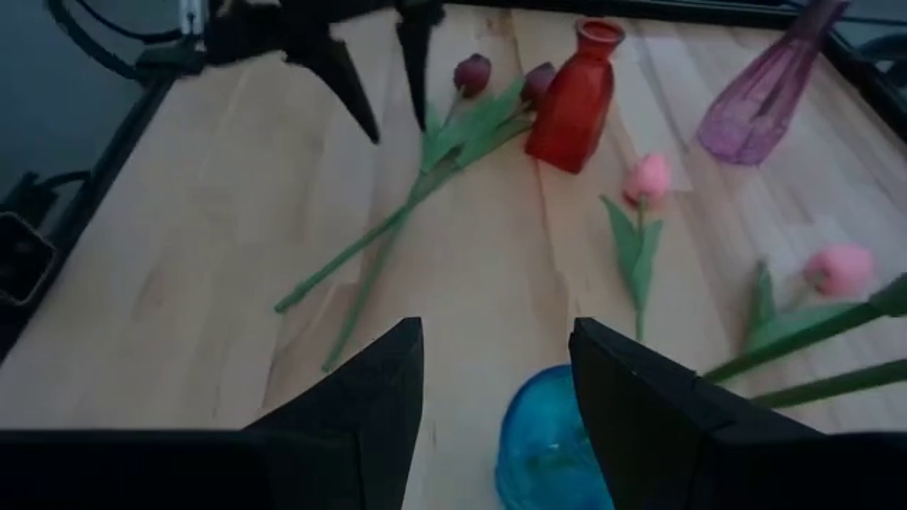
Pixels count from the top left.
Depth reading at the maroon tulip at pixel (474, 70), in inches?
The camera is 16.9 inches from the maroon tulip at pixel (474, 70).
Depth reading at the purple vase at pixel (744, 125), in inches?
The camera is 15.7 inches from the purple vase at pixel (744, 125).
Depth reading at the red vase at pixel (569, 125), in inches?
The camera is 14.5 inches from the red vase at pixel (569, 125).
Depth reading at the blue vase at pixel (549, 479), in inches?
The camera is 6.9 inches from the blue vase at pixel (549, 479).
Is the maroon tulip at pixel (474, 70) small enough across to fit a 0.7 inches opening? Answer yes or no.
No.
